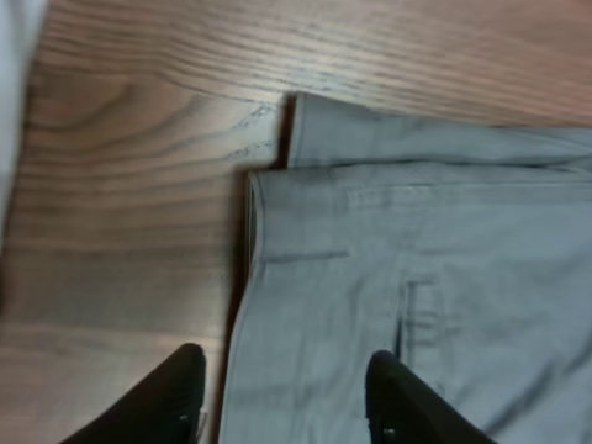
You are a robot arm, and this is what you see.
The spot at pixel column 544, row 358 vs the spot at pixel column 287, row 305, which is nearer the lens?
The spot at pixel column 287, row 305
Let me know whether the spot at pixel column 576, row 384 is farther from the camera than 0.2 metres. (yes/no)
Yes
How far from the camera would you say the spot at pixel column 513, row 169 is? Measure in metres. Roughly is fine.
~0.22 metres
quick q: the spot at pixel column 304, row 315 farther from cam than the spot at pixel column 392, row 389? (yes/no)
Yes
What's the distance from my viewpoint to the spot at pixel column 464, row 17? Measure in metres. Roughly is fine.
~0.21 metres
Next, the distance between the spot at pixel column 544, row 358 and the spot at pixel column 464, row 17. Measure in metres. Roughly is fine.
~0.21 metres
